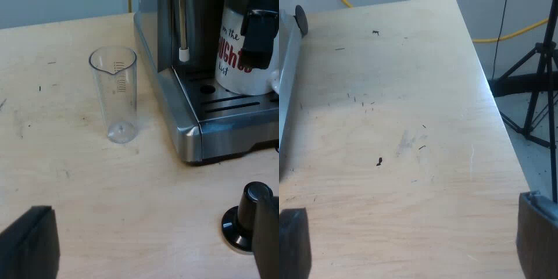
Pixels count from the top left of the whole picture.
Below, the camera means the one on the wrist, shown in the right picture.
what depth is the spot at pixel column 522, row 104 at
In cm, please. Leave out the unit.
=> 157
how far the tripod at column 549, row 75 from the spot at pixel column 286, row 24
In cm, please. Leave out the unit.
=> 92
Work out how much farther the tripod at column 549, row 75 lies from the camera than the spot at pixel column 286, row 24 does. In cm, please. Leave out the unit.
=> 66
Quick one: how much further out is the spot at pixel column 320, row 83 than the spot at pixel column 316, row 259? In cm, please. Leave out the unit.
=> 19
